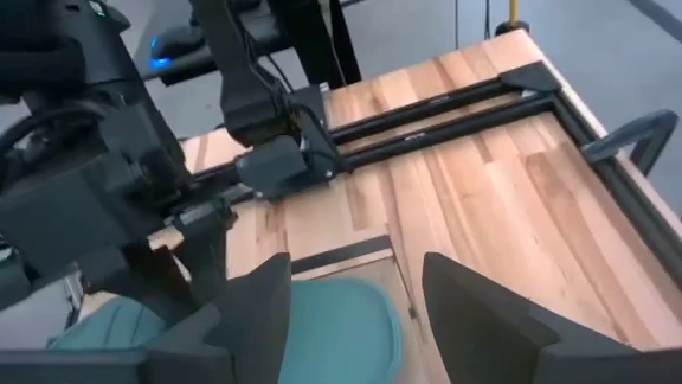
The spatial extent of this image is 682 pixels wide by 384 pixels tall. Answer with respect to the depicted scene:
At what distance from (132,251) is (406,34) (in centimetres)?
224.3

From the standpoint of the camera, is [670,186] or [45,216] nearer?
[45,216]

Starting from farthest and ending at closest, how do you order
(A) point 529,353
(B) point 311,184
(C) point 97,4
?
(B) point 311,184
(C) point 97,4
(A) point 529,353

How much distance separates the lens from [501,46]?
2.025 ft

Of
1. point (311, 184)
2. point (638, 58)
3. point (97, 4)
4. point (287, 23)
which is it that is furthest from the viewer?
point (638, 58)

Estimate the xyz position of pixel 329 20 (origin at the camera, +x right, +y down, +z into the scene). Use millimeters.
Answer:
(-23, -339, 762)

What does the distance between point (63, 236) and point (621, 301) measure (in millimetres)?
455

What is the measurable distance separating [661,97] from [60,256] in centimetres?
195.9

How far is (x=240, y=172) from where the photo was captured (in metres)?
0.190

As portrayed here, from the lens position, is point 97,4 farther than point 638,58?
No

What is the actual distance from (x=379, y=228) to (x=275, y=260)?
403 mm

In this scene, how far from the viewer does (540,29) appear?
1.932m

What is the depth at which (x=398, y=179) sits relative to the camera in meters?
0.529

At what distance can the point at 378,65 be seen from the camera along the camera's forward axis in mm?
2097

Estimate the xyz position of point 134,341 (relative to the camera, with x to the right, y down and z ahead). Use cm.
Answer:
(-13.1, 9.5, 23.3)

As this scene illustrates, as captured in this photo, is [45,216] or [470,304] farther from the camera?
[45,216]

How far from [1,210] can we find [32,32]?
0.262 feet

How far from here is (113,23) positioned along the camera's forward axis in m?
0.213

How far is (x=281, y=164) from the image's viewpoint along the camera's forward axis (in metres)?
0.193

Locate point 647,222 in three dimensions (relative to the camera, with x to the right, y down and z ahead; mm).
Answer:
(315, 31, 403)

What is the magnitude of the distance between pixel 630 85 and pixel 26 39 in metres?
1.973

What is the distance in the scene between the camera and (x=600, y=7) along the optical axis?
1.895m

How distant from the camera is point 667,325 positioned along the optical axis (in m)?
0.356
